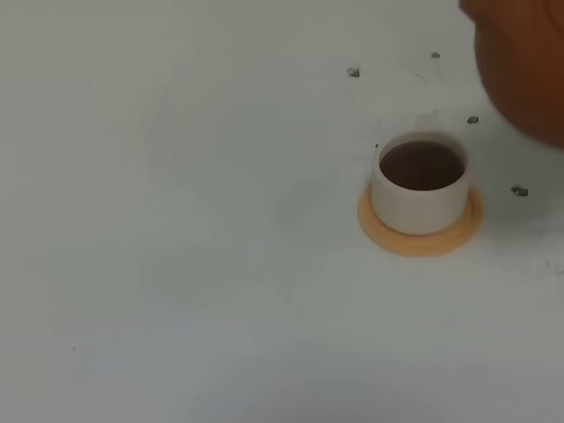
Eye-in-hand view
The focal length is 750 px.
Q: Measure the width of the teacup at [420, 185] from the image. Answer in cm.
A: 5.3 cm
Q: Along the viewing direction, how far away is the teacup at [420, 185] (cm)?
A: 44.2 cm
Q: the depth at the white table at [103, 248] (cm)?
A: 46.0 cm
